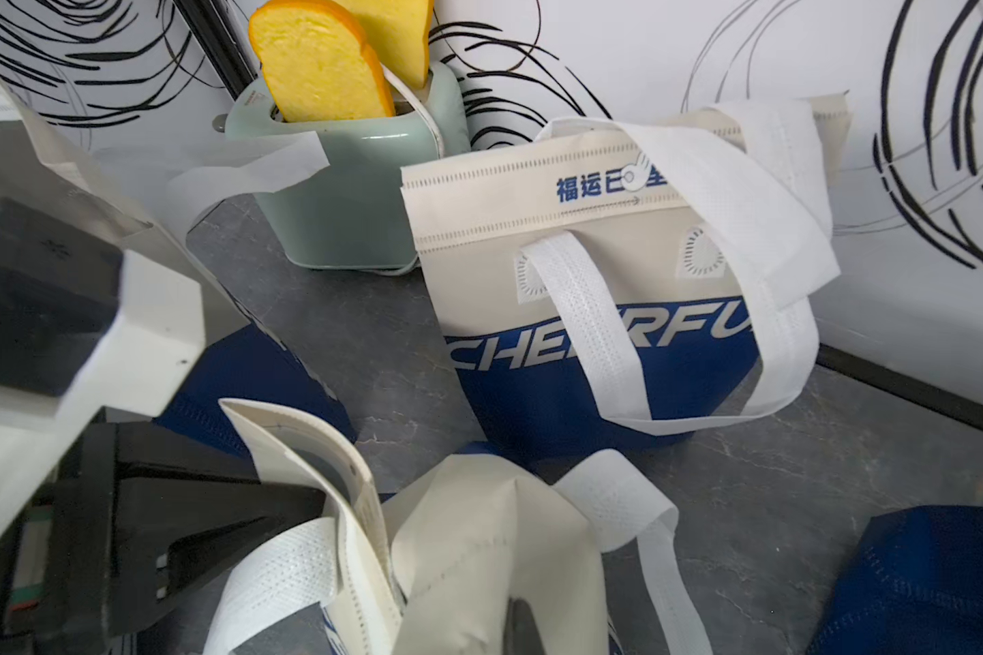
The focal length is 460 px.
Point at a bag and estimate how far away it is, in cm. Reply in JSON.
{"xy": [612, 247], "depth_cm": 23.4}
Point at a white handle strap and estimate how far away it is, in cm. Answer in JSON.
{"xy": [285, 579], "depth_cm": 17.8}
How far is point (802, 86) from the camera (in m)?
0.32
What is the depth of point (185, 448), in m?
0.17
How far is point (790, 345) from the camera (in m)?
0.20
